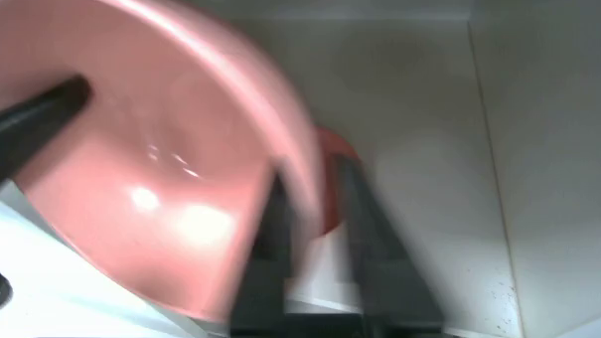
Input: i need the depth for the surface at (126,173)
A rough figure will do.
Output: 16 cm
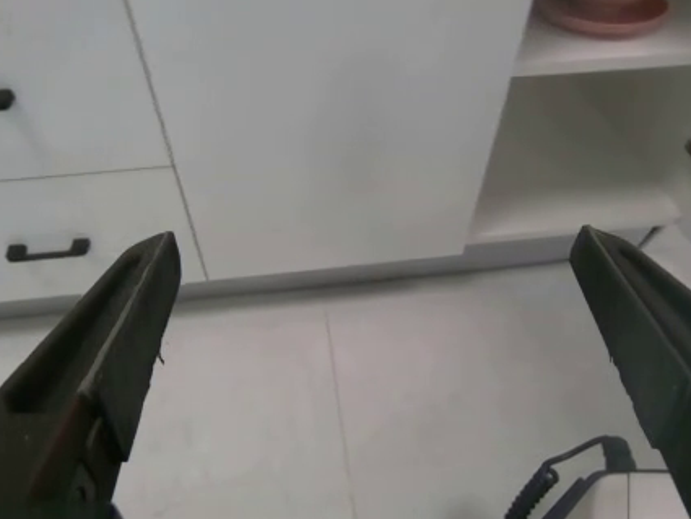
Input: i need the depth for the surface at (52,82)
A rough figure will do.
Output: 53 cm
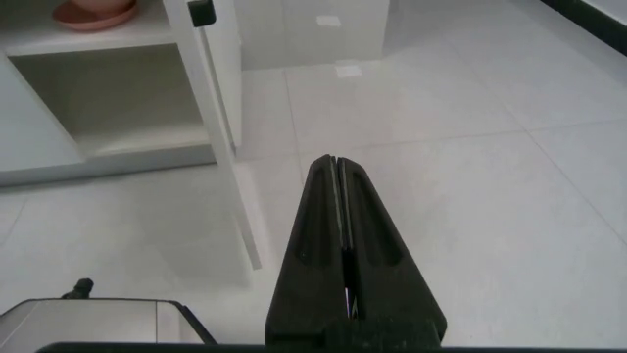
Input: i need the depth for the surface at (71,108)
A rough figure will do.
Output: 95 cm
